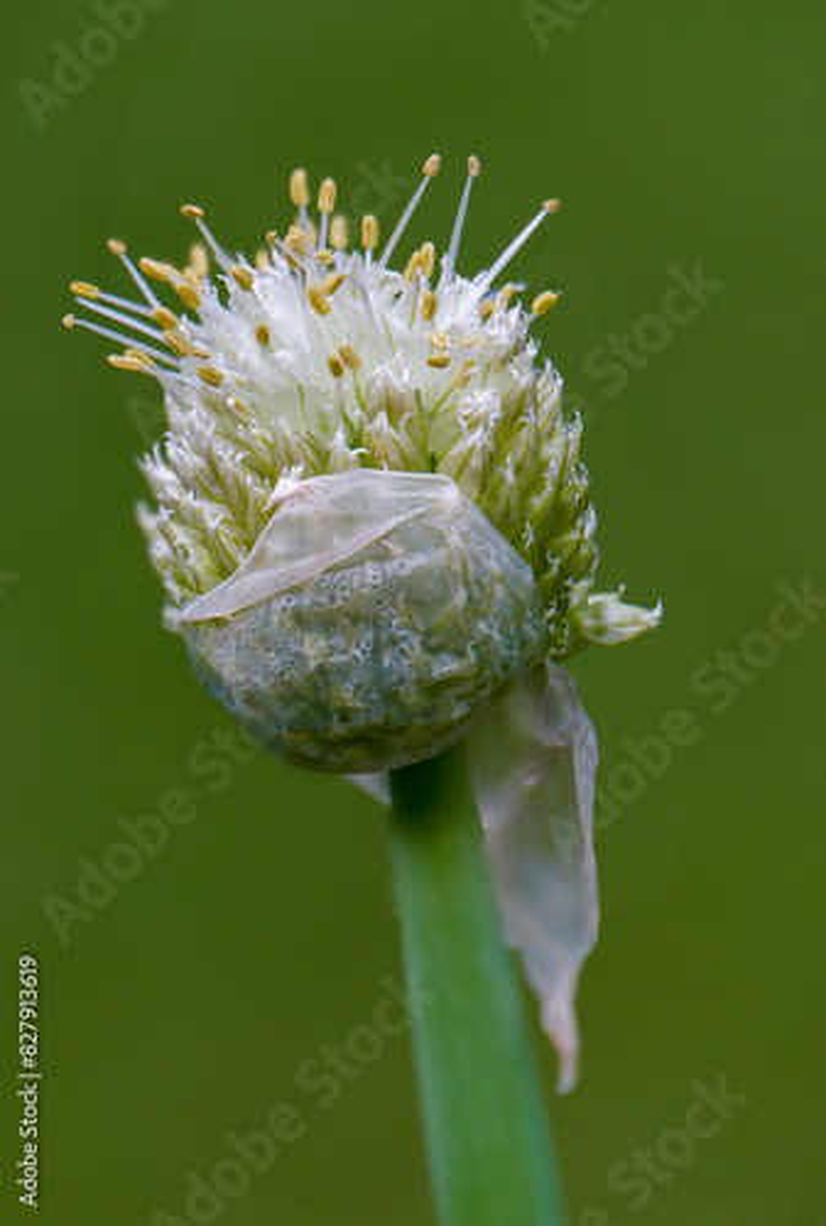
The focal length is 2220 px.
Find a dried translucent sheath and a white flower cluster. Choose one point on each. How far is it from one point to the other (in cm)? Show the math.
Dried translucent sheath: at (366, 621), depth ~ 12.0 cm
White flower cluster: at (351, 398), depth ~ 12.5 cm
Gap across the image ~ 1.3 cm
Depth gap = 12.5 - 12.0 = 0.5 cm
Distance = sqrt(gap across the image**2 + depth gap**2) = sqrt(1.3**2 + 0.5**2) = 1.4 cm
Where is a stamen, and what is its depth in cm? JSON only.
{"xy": [459, 219], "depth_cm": 13.7}
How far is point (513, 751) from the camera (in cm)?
13.3
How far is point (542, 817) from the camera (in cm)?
13.3
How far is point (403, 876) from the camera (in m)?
0.128
